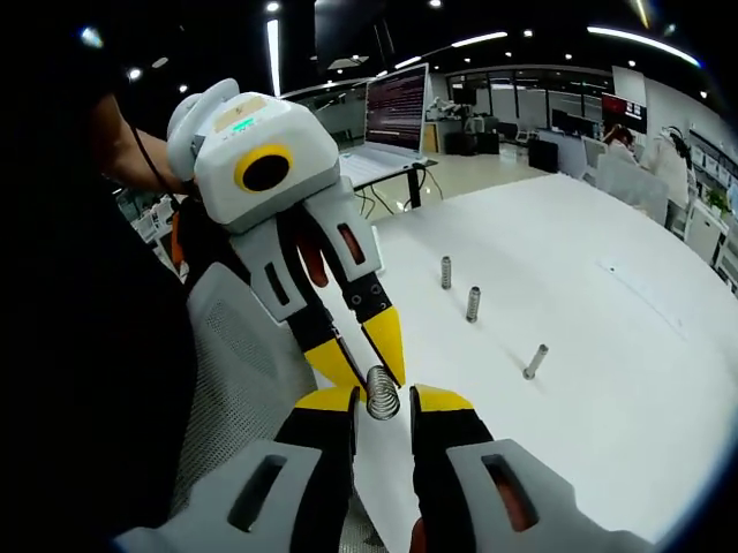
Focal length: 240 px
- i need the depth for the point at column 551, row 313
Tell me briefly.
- Close to 12.0 in.
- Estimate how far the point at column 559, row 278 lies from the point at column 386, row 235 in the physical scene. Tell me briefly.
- About 15.2 in.
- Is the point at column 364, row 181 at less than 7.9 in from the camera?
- No
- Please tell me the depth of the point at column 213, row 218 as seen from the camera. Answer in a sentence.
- The point at column 213, row 218 sits about 4.1 in away.
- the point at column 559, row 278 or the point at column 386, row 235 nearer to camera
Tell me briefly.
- Should be the point at column 559, row 278.
